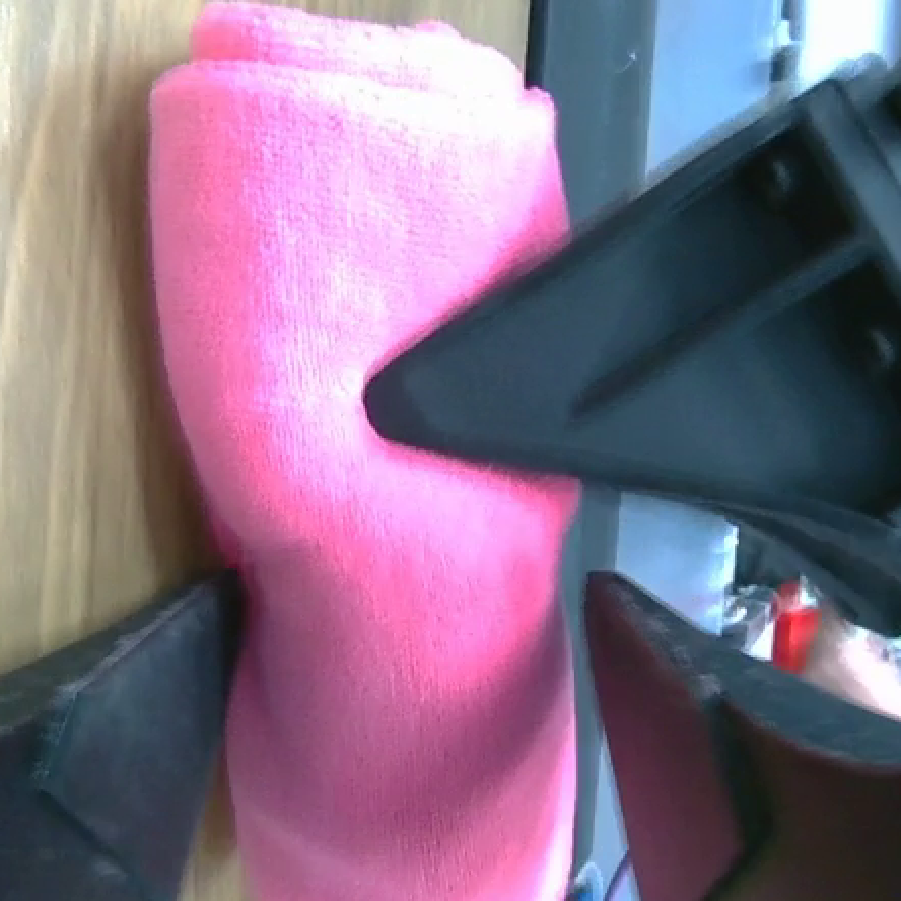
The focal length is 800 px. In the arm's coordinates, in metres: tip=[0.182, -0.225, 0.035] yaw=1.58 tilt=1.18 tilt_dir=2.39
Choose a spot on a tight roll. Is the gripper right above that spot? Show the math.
Tight roll: at (339, 222)
Where the gripper would land: (406, 584)
Offset right in the image ≈ -0.022 m
Offset up in the image ≈ 0.061 m
Image right, in the arm's axes = (cos(yaw), sin(yaw)) = (cos(1.58), sin(1.58)) = (-0.009, 1.000)
Image up, in the arm's axes = (-sin(yaw), cos(yaw)) = (-1.000, -0.009)
Move = offset right × image right + offset up × image up = -0.022 × (-0.009, 1.000) + 0.061 × (-1.000, -0.009) = (-0.061, -0.023) m
Target = tip + move = (0.182, -0.225) + (-0.061, -0.023) = (0.121, -0.248) m
Distance to move = √((-0.061)² + (-0.023)²) = 0.065 m
Lined up (within 0.02 m)? 0.065 ≥ 0.02, so no
